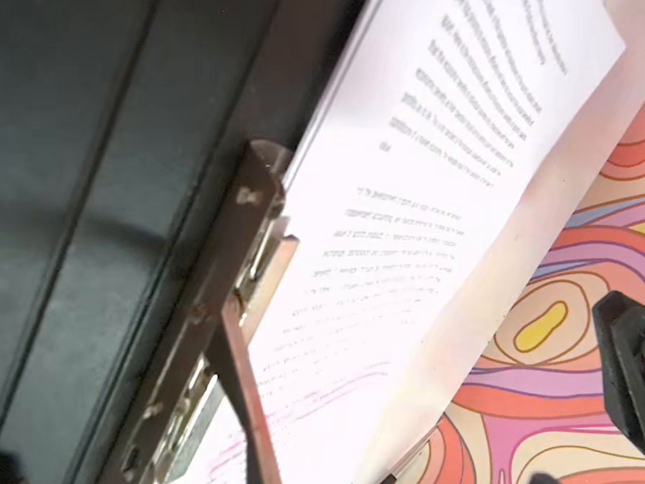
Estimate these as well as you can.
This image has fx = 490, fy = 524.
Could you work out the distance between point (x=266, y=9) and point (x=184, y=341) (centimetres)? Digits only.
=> 6.5
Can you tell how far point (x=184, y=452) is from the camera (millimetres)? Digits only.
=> 126
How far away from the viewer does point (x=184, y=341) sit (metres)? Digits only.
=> 0.104
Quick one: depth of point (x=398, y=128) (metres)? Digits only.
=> 0.141
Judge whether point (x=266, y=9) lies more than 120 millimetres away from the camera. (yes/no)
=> no
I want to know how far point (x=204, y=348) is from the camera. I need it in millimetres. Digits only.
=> 104
